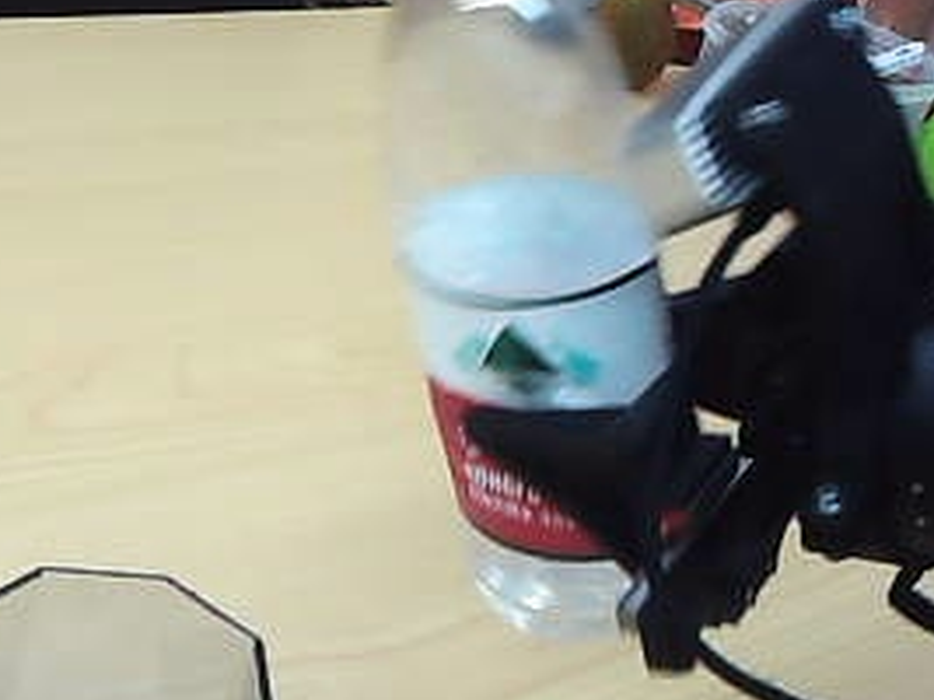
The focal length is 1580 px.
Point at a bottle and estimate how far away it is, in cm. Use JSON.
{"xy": [526, 236], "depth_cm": 37.9}
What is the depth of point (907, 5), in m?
1.158
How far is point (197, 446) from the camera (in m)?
0.637
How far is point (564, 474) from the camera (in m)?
0.399
